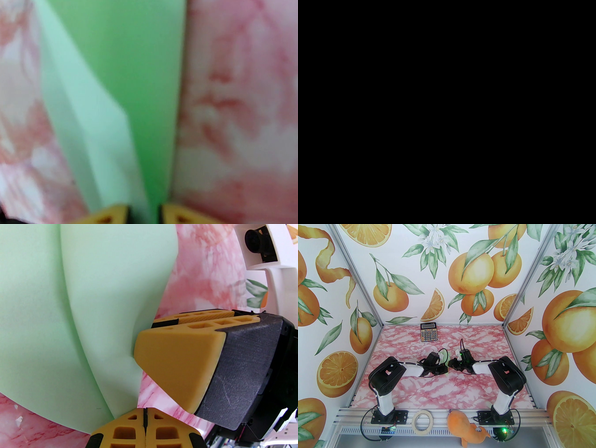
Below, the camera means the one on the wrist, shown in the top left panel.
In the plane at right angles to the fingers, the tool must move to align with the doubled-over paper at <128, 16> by 9 millimetres left and 57 millimetres up.
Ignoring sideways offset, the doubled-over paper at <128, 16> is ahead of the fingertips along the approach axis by 41 millimetres.
